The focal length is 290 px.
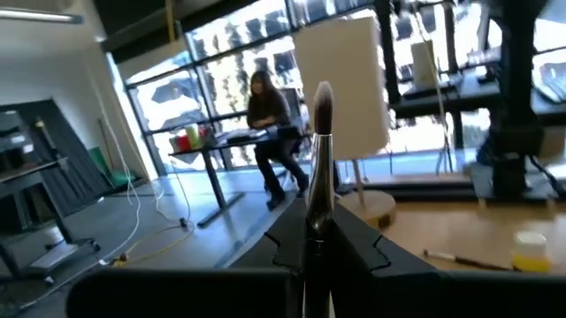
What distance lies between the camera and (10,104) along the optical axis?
3.81 metres

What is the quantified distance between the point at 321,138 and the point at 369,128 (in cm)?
48.1

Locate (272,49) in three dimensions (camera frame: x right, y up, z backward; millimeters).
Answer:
(-155, 1370, -3467)

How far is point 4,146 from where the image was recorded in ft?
7.85

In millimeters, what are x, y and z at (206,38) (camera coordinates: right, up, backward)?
(-1046, 1632, -3766)

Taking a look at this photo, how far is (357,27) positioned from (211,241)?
92.99 inches

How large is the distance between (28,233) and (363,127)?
446.3cm

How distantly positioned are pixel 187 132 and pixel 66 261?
1.72 m

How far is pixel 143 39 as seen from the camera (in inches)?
163.25

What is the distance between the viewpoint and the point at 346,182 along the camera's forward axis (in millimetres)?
821

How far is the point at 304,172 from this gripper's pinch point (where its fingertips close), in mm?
2866

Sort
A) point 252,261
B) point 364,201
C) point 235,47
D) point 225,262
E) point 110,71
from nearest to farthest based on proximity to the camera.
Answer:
1. point 252,261
2. point 364,201
3. point 225,262
4. point 235,47
5. point 110,71

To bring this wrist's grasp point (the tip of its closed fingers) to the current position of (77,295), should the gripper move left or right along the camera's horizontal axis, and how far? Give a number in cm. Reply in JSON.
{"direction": "left", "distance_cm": 3.7}

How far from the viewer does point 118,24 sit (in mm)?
4108

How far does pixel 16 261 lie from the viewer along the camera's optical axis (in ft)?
8.25

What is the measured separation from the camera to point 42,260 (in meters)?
2.56

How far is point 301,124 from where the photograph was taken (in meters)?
2.20

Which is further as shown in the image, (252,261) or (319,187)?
(319,187)

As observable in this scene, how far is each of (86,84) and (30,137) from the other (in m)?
2.23

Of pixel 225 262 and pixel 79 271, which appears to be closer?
pixel 225 262

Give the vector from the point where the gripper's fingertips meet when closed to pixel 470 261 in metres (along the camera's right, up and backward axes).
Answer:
(0.280, -0.137, -0.336)

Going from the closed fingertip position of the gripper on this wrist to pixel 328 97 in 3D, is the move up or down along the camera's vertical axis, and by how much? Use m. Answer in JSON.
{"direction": "up", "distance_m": 0.038}

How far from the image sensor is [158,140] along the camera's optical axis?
15.666 ft

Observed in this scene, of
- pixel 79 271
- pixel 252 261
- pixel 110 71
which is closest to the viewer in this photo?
pixel 252 261

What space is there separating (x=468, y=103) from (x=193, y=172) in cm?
432.0

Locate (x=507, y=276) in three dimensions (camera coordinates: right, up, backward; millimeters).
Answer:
(27, -14, -35)

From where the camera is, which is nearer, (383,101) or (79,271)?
(383,101)
